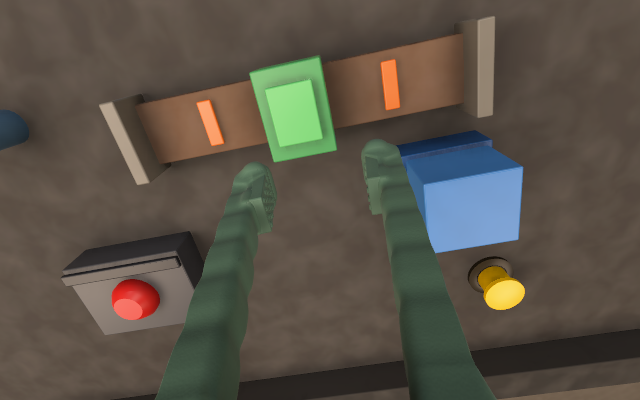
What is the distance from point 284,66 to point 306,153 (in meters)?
0.08

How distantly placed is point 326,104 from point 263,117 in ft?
0.20

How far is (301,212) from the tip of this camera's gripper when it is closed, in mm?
274

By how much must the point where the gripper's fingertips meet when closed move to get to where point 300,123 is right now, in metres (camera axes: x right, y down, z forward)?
(-0.017, -0.058, 0.135)

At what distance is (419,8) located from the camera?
34.0 centimetres

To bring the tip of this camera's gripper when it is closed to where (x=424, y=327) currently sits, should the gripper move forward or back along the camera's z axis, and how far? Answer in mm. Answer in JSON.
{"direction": "back", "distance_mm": 105}

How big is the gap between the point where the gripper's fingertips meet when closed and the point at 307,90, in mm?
149

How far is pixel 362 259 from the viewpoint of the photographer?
1.565ft

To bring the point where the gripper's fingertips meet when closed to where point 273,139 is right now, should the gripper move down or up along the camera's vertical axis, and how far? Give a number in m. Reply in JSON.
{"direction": "up", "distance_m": 0.046}

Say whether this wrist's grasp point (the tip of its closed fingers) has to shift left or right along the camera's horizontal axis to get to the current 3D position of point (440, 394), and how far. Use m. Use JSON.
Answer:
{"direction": "right", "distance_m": 0.022}

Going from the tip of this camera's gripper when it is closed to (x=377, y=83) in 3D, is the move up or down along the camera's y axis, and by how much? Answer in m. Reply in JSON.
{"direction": "up", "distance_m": 0.110}

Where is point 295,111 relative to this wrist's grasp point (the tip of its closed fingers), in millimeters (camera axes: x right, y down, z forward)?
(-22, -68, 130)

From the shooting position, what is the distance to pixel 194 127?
1.210ft

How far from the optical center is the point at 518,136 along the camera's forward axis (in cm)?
39.8

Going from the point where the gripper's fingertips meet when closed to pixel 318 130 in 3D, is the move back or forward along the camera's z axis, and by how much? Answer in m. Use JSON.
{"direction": "forward", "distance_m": 0.137}

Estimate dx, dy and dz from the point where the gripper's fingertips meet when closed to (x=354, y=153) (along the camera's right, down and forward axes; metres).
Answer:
(0.044, -0.045, 0.235)

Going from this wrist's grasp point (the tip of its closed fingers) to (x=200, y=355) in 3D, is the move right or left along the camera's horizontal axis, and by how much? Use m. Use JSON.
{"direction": "left", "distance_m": 0.025}

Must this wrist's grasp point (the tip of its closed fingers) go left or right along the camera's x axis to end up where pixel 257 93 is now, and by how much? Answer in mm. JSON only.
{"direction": "left", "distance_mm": 57}

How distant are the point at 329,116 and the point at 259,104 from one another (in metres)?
0.07

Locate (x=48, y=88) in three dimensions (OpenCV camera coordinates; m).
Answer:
(-0.312, -0.128, 0.376)
